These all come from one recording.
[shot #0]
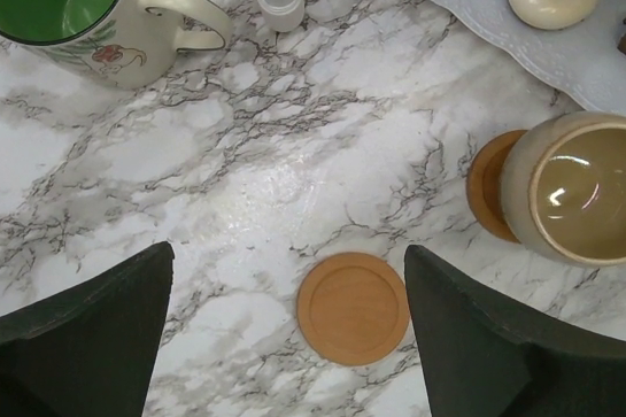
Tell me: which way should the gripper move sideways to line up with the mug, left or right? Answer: Right.
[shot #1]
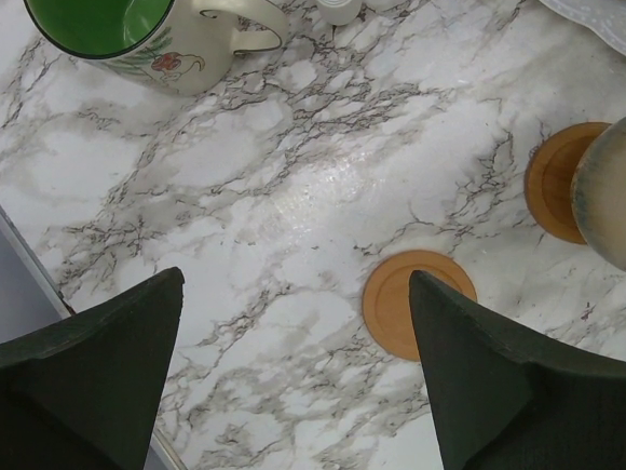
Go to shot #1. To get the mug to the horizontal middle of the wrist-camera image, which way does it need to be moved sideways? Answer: Right.
